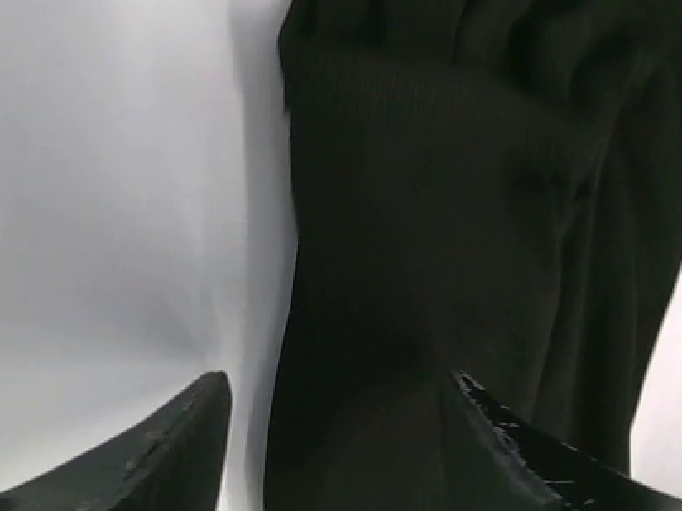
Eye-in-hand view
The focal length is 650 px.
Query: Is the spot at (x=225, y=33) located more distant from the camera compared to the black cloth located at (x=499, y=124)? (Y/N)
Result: N
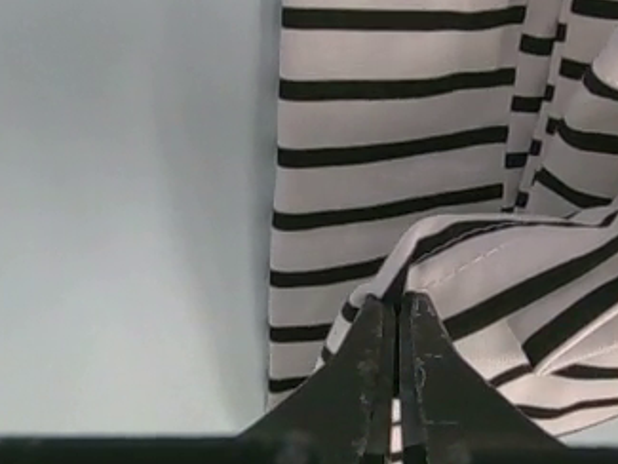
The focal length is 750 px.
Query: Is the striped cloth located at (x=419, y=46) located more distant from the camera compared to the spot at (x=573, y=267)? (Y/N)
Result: Y
